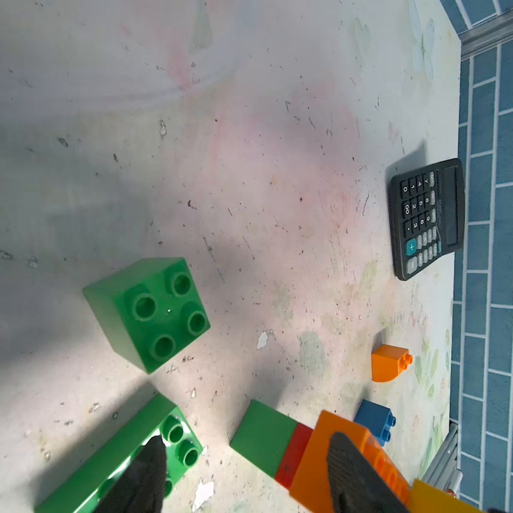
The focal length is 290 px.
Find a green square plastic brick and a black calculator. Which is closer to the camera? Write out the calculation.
Green square plastic brick: at (144, 302), depth ≈ 10.4 cm
Black calculator: at (426, 193), depth ≈ 35.6 cm
Comparison: 10.4 < 35.6
Closer to the camera: green square plastic brick
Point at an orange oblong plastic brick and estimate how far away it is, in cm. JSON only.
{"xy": [392, 358], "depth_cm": 30.7}
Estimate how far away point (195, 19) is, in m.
0.16
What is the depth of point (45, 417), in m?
0.12
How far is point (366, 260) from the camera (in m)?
0.30
